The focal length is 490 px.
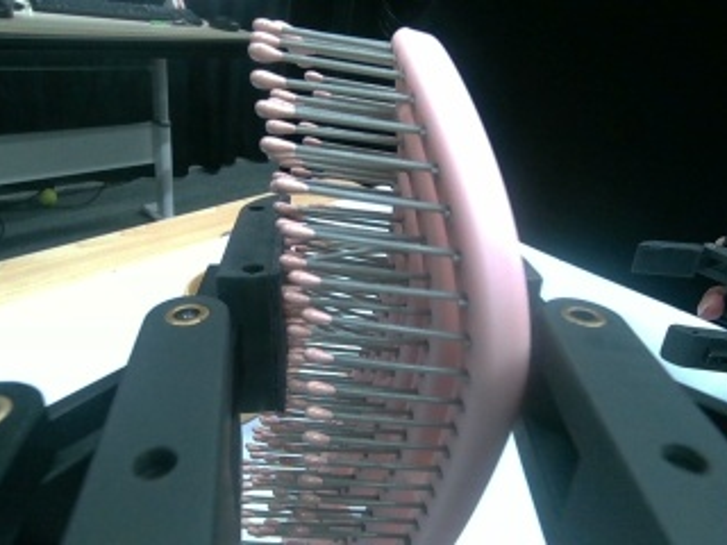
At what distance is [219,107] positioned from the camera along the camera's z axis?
221.0 cm

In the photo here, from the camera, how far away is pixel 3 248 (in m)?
1.539

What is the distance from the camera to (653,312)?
0.510 metres

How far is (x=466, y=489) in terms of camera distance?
0.088 m

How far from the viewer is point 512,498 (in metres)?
0.294

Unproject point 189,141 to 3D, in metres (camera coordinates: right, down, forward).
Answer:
(-0.792, -0.595, 2.185)

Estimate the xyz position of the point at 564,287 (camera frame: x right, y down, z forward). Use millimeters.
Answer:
(209, 15, 528)

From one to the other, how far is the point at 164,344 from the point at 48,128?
1856mm

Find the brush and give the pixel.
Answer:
[407,296]

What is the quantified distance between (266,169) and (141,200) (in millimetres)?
757

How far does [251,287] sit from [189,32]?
4.347 feet

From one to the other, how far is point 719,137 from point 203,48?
1.049 m

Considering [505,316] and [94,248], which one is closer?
[505,316]

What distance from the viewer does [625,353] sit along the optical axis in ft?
0.234

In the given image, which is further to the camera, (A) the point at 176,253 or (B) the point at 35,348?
(A) the point at 176,253

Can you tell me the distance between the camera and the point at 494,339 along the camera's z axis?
74 millimetres

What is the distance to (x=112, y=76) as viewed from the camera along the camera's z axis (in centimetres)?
162.6

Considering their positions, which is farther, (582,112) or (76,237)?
(76,237)
